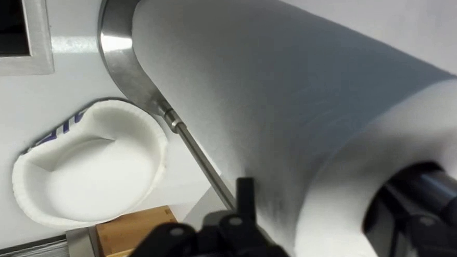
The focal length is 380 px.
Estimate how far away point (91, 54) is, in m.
0.353
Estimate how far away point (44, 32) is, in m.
0.326
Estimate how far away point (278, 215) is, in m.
0.146
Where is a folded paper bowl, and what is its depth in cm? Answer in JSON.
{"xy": [97, 180], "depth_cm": 37.5}
